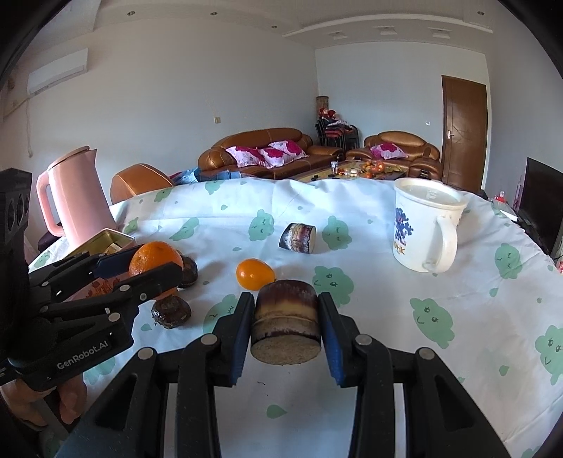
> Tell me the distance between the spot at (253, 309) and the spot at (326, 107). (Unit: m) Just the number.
4.752
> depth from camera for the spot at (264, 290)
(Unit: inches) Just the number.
4.4
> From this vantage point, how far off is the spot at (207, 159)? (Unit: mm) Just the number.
2394
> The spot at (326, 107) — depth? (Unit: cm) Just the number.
380.7
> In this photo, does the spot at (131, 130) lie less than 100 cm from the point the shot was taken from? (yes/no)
no
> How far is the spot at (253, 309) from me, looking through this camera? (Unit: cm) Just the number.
10.8
